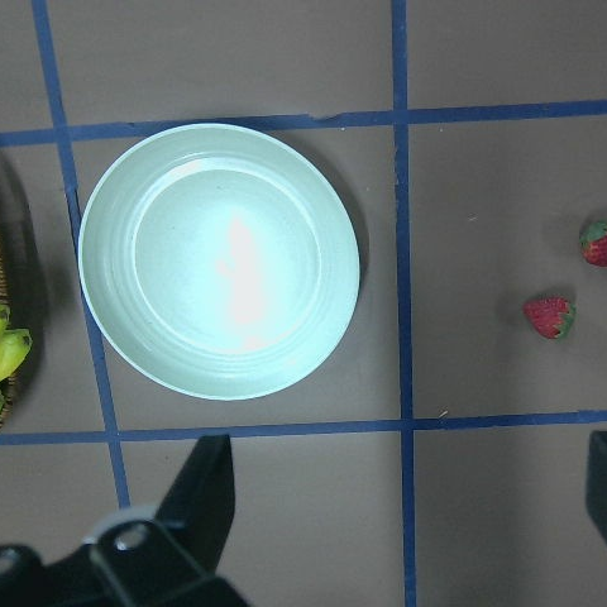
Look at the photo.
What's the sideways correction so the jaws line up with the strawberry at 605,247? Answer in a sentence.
The lateral shift required before the jaws line up with the strawberry at 605,247 is 147 mm right.
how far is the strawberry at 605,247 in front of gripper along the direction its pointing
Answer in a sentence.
To be level with the strawberry at 605,247, the gripper must still advance 264 mm.
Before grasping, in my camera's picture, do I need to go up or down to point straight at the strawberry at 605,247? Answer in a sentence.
In my own camera frame, to point at the strawberry at 605,247 I have to go up.
